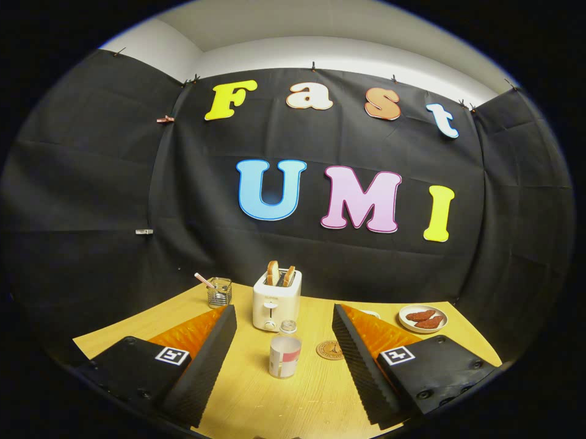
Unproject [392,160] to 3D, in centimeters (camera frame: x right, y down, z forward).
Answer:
(46.7, -32.4, 81.9)

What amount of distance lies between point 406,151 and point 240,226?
894 mm

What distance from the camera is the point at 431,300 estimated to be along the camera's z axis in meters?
0.79

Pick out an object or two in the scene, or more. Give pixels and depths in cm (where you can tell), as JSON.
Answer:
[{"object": "white toaster", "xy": [276, 300], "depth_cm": 47.3}, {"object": "white plate", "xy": [423, 319], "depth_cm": 50.8}, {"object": "round brown coaster", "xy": [329, 350], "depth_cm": 40.0}, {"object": "small clear square holder", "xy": [220, 292]}, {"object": "small clear bottle", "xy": [284, 355]}, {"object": "light wooden table", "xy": [314, 396]}]

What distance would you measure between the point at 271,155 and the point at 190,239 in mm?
602

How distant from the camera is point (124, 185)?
2.297 ft

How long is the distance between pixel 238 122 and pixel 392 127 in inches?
30.58

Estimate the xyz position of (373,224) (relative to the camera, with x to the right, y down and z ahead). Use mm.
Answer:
(348, 20, 821)

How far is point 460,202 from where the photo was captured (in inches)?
30.72

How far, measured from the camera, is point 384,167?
82.2 cm

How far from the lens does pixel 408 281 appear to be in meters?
0.80

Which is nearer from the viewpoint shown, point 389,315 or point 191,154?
point 389,315

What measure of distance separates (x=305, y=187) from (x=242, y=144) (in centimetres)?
39.5

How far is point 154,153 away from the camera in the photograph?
0.87m

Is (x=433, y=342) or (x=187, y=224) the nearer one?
(x=433, y=342)

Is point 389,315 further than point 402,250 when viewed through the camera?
No

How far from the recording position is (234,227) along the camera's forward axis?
34.13 inches

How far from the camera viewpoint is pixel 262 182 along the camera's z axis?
2.847ft
